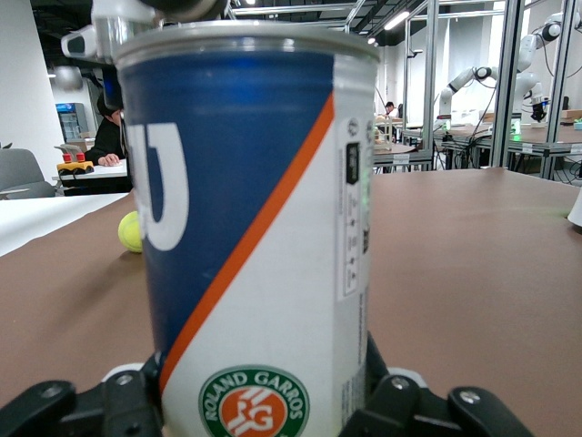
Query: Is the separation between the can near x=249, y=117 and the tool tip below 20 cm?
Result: yep
